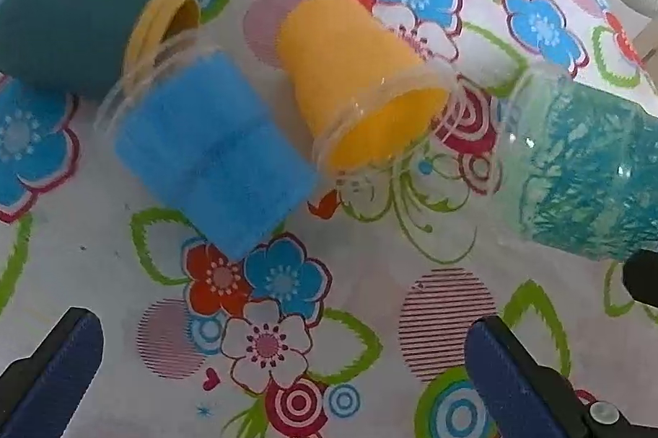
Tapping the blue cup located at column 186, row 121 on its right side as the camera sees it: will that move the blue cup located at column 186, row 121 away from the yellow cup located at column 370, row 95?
yes
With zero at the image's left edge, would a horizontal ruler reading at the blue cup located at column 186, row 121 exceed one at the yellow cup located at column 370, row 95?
no
